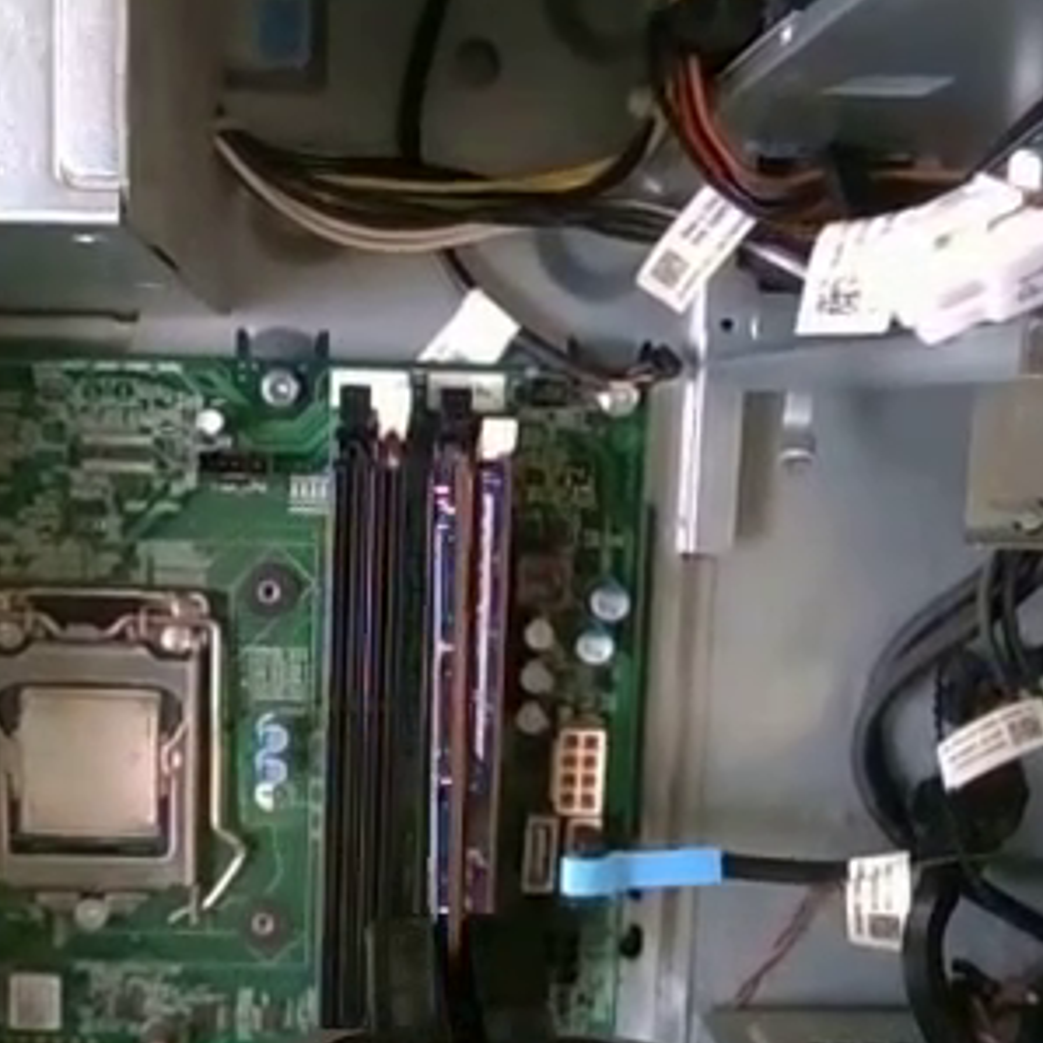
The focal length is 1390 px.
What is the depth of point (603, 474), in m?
0.299
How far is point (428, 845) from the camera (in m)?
0.299
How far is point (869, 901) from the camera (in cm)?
29.5
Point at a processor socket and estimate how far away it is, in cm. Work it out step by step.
Location: (99, 673)
Edges: (98, 593), (98, 890)
Size in pixels = 890 - 593 = 297 px
True size ≈ 6.6 cm
Depth = focal length * true size / size in pixels = 1390 * 6.6 / 297 = 30.9 cm
